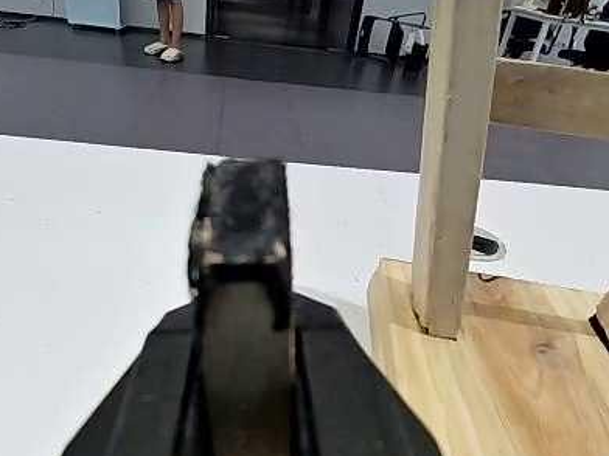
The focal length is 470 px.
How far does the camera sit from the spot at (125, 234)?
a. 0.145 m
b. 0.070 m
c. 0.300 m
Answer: c
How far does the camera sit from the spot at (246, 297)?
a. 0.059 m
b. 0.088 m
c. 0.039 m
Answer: a
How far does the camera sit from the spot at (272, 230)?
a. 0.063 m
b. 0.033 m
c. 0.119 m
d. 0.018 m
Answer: a
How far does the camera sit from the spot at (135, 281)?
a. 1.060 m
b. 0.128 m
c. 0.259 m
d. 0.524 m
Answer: c
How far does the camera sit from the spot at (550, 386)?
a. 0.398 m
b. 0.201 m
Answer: b
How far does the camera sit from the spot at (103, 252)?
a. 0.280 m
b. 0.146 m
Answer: a
